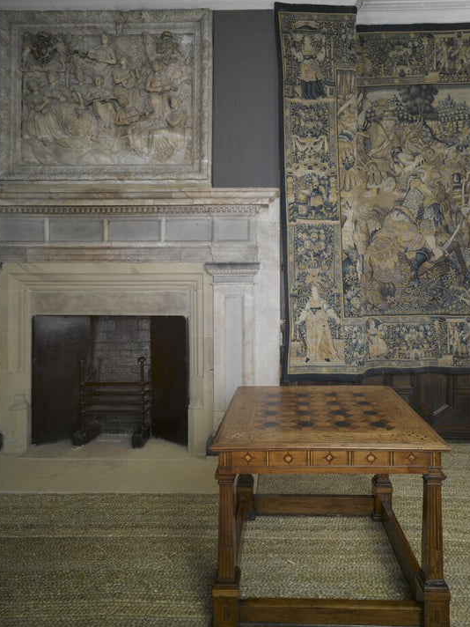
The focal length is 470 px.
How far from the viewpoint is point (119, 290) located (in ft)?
13.5

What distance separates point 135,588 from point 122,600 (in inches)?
3.5

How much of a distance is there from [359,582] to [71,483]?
210cm

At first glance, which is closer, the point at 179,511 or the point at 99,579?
the point at 99,579

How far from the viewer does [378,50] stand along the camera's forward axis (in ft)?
14.4

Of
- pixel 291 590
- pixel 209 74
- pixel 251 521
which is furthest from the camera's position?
pixel 209 74

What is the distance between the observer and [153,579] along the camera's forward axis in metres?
2.14

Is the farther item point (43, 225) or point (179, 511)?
point (43, 225)

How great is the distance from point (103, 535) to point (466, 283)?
11.8ft

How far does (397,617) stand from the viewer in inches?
69.4

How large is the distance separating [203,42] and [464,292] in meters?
3.13

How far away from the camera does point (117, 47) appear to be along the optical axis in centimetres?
404

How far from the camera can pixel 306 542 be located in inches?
97.0

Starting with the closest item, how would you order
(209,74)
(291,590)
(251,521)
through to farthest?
(291,590) < (251,521) < (209,74)

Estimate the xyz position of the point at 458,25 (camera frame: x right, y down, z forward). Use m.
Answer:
(1.99, -2.56, 4.30)

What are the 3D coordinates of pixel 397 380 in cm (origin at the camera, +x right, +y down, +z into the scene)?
(148, 62, 435)

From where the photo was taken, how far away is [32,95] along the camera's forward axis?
4021mm

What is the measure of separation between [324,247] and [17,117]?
9.23 ft

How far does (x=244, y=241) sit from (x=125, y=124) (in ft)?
4.62

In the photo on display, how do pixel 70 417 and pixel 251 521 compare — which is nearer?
pixel 251 521

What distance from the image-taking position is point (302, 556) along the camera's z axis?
2.32 m

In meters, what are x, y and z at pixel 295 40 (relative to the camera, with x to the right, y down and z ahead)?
(0.51, -2.29, 4.03)

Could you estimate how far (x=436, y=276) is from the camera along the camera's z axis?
4.32 meters
